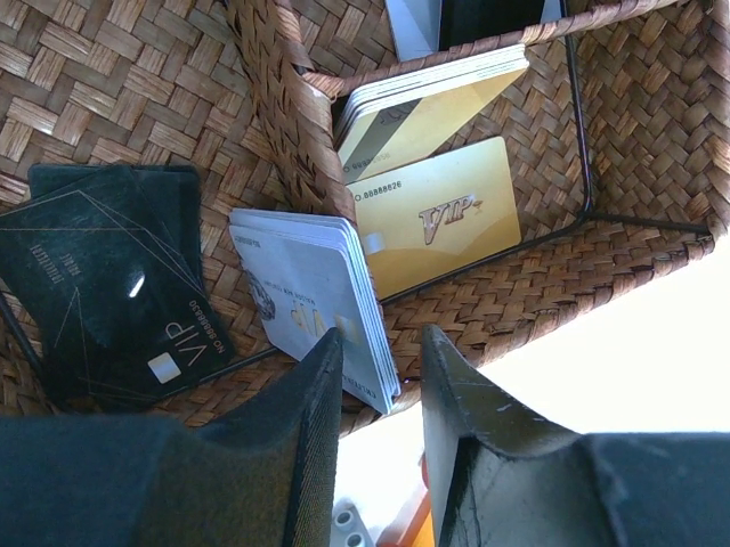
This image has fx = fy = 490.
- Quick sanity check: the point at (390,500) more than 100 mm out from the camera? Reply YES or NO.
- YES.
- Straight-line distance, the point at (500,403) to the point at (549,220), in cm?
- Around 19.3 cm.
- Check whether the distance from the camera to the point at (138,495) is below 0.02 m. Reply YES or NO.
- NO.
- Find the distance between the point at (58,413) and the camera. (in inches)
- Around 7.6 in.
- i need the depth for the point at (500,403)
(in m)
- Around 0.088 m.
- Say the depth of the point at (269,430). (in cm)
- Around 7.4 cm.
